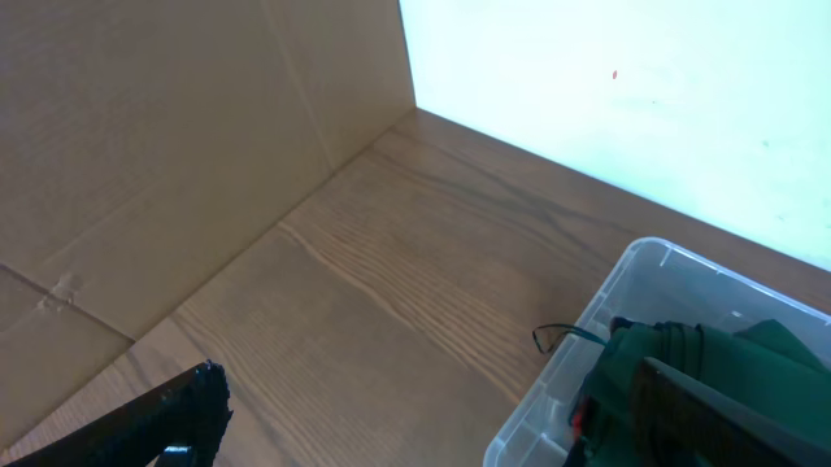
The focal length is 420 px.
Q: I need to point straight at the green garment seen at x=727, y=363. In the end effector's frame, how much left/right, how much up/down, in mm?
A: 225 millimeters to the right, 146 millimeters down
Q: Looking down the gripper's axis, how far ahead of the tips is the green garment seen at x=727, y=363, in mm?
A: 161 millimeters
